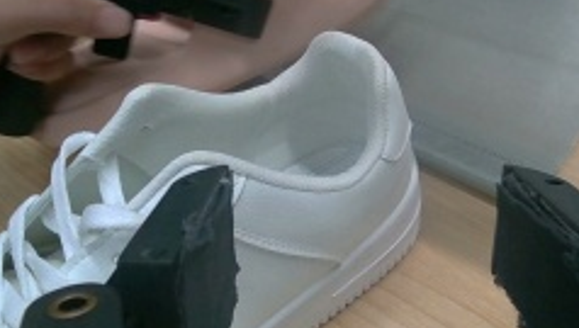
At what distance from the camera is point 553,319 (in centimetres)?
7.9

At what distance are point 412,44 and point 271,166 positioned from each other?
6.94 inches

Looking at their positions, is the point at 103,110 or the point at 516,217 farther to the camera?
the point at 103,110

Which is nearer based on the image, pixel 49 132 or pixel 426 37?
pixel 49 132

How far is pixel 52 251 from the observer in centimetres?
20.3

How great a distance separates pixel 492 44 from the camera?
372 mm

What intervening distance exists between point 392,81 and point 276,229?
0.253 ft

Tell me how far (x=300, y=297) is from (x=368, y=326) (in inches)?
1.79

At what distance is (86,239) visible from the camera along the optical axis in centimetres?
17.6

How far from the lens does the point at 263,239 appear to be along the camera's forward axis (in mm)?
184

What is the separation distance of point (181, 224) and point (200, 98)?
0.479ft

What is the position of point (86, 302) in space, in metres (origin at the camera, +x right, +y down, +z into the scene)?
(-0.025, 0.018, 0.068)

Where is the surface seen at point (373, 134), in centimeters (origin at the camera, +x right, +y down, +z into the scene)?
(3.3, -1.1, 20.8)

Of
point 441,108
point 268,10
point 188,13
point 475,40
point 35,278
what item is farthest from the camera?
point 475,40

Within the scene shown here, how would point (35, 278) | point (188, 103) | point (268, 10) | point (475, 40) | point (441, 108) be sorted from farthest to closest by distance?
point (475, 40) > point (441, 108) > point (268, 10) > point (188, 103) > point (35, 278)

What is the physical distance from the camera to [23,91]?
0.892 feet

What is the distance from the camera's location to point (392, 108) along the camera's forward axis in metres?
0.210

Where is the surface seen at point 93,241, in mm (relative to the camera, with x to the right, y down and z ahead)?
(-63, 25, 175)

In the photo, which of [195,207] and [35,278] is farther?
[35,278]

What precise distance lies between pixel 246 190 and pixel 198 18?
13.3cm

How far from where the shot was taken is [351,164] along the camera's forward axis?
26.1 centimetres

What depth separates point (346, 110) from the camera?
0.804 ft

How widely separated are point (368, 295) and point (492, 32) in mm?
236
